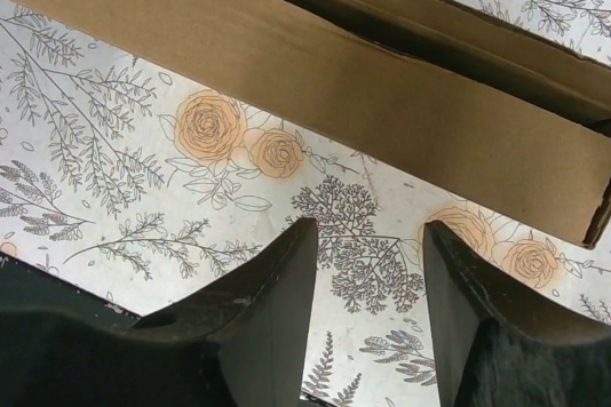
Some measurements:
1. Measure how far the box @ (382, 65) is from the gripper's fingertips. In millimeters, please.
50 millimeters away.
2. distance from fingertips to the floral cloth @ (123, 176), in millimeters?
Approximately 187 millimeters.
